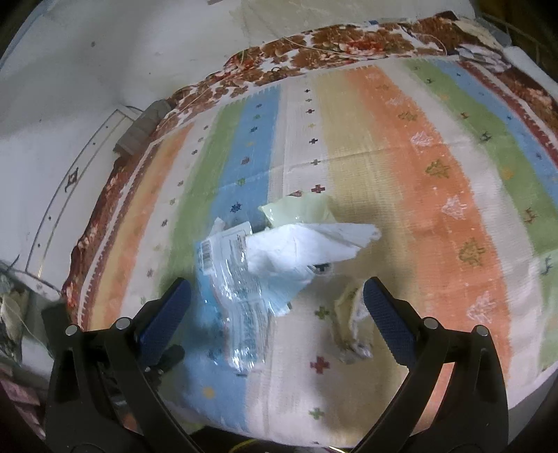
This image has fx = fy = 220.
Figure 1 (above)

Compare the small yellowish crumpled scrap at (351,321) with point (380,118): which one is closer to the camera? small yellowish crumpled scrap at (351,321)
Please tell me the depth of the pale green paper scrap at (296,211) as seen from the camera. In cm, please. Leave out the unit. 24.9
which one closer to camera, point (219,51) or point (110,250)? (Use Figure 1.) point (110,250)
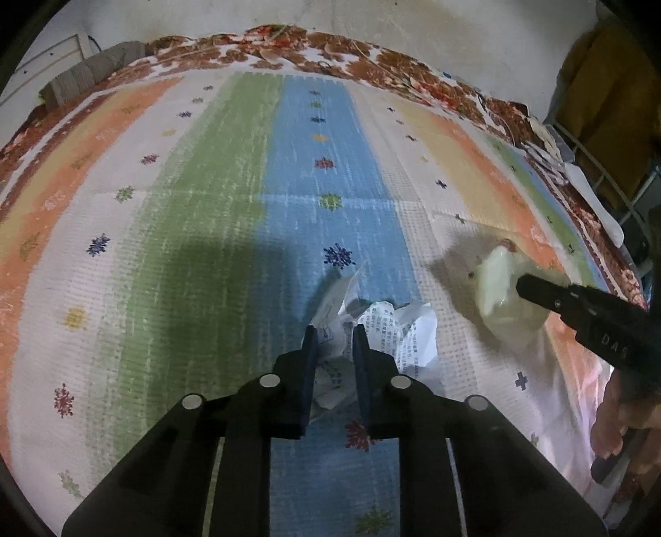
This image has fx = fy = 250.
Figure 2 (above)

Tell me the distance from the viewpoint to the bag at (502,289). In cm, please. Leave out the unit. 15.8
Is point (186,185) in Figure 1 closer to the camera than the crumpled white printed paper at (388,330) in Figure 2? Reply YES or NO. NO
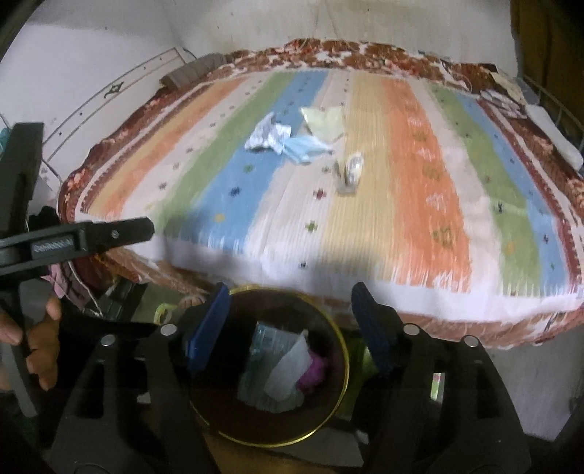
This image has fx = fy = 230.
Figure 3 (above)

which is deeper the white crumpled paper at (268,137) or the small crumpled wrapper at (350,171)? white crumpled paper
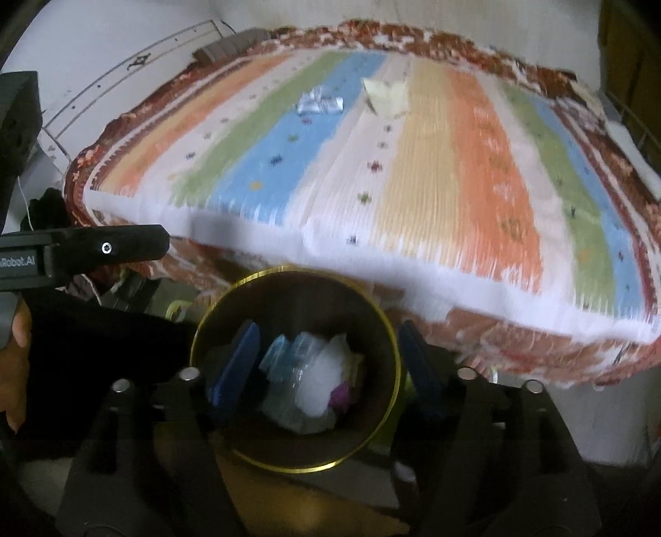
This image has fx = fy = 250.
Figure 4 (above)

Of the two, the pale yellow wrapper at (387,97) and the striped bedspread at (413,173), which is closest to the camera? striped bedspread
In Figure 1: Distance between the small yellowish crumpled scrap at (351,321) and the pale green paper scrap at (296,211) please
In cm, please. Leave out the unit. 13.6
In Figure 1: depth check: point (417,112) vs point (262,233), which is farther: point (417,112)
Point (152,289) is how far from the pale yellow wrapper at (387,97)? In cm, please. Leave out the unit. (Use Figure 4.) 105.3
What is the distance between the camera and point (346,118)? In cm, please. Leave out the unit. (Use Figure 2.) 32.8
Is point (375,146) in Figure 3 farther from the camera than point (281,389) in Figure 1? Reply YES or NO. YES
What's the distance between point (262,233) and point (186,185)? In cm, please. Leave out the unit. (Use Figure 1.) 34.3
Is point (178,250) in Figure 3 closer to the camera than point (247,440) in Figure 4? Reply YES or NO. NO
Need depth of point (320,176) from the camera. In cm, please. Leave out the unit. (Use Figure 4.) 31.3
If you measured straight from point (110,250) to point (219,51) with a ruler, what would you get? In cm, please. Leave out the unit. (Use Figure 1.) 100.3
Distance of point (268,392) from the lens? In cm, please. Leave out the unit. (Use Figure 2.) 7.3
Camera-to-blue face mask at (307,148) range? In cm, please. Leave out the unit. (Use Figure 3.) 38.1
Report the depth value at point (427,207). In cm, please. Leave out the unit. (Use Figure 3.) 29.9
